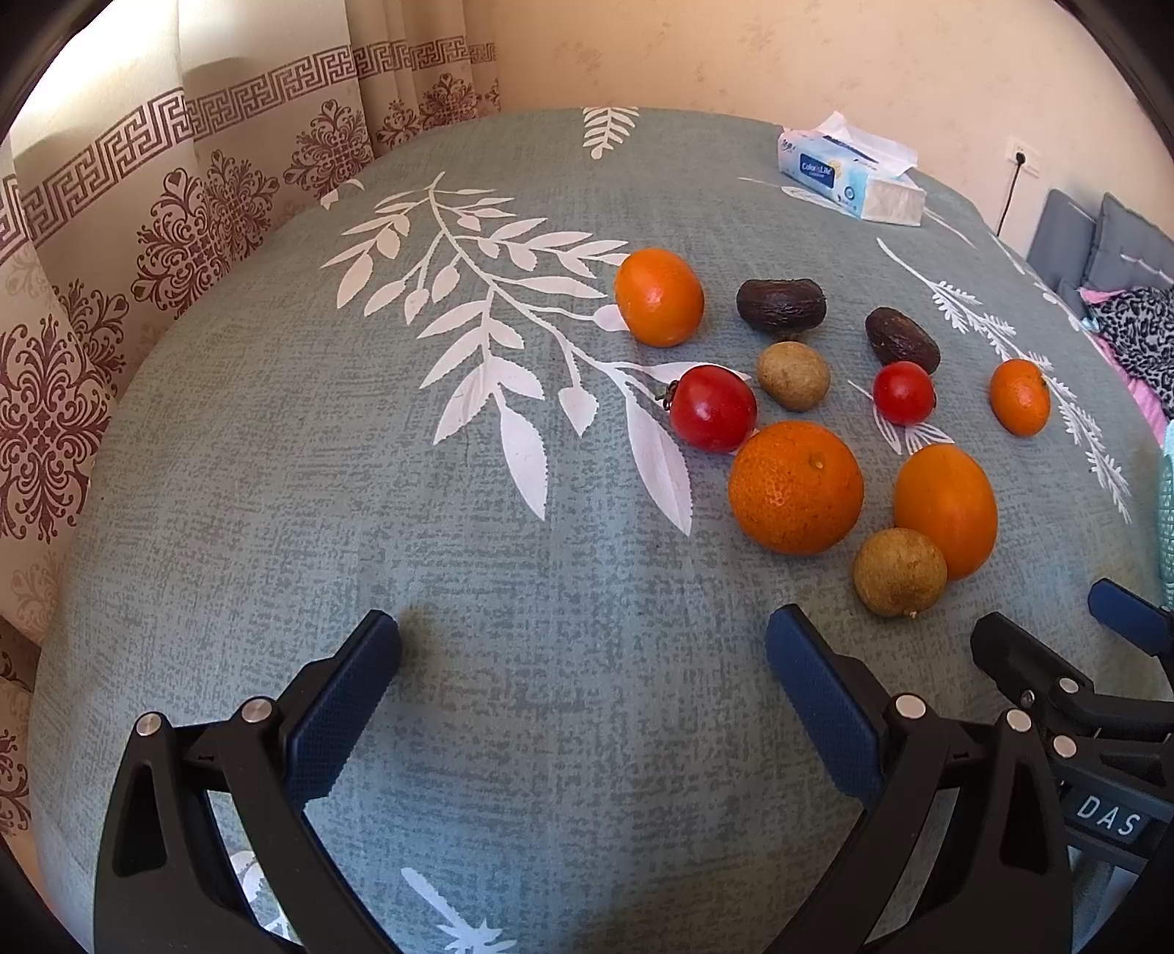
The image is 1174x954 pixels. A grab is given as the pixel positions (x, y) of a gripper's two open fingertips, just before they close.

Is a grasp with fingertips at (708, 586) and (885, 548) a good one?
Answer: No

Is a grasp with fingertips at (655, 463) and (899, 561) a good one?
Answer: No

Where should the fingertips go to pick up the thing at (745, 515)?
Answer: [[693, 512], [867, 500]]

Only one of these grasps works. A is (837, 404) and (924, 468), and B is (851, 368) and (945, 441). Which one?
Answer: B

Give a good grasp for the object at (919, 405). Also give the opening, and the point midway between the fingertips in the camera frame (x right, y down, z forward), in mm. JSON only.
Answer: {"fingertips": [[825, 376], [964, 434]], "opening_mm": 73, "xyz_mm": [133, -33, 152]}

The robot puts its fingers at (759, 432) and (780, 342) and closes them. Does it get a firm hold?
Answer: No

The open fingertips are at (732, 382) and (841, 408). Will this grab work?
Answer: Yes

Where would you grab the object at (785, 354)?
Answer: [[722, 356], [851, 421]]

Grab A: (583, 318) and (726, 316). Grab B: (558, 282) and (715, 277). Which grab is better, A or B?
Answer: A

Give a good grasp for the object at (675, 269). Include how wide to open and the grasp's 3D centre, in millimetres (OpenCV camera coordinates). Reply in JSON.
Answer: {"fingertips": [[588, 310], [726, 327]], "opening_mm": 58, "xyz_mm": [31, -69, 176]}

